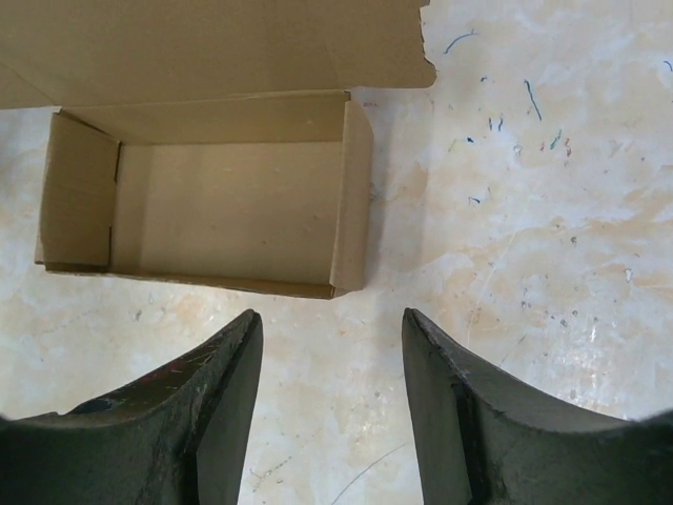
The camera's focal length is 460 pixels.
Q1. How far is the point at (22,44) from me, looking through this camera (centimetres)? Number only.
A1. 20.8

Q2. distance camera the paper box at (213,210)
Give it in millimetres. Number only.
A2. 289

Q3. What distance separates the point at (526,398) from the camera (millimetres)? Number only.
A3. 79

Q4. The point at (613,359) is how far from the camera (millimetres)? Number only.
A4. 221

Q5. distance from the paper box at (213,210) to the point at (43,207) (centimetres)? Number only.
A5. 9.4

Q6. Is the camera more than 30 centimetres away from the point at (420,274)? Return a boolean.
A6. false

